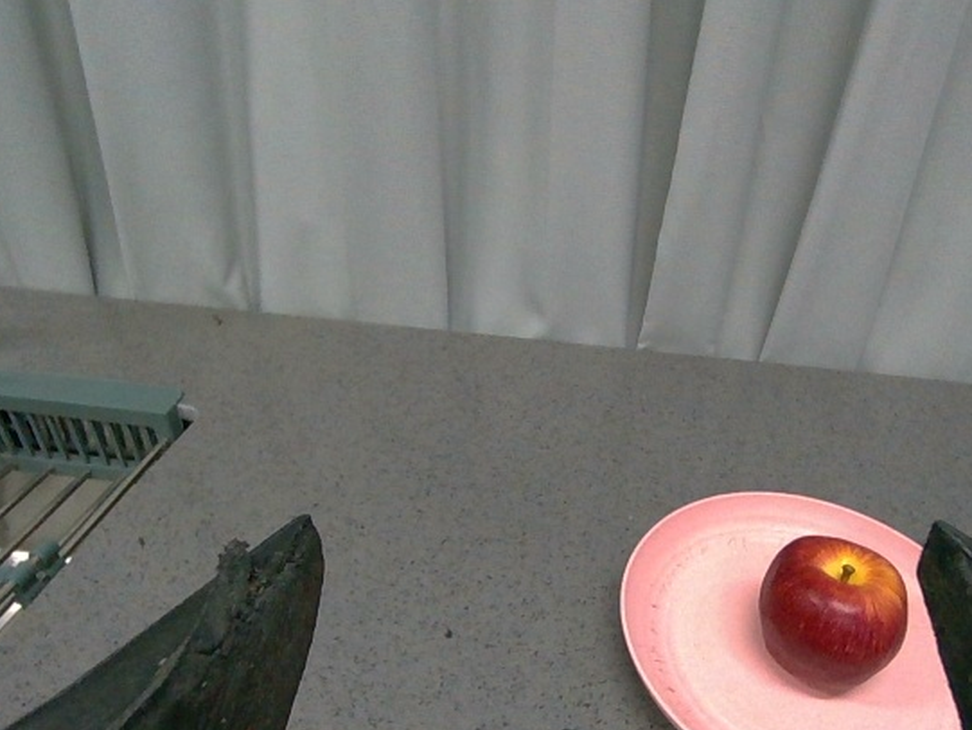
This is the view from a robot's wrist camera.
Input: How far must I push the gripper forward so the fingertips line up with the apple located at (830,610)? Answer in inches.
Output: 7.6 inches forward.
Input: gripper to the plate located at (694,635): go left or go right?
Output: I'd say right.
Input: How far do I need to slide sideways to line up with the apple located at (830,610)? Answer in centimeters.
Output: Around 13.8 centimeters to the right.
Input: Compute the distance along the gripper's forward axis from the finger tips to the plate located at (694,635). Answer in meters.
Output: Looks like 0.230 meters.
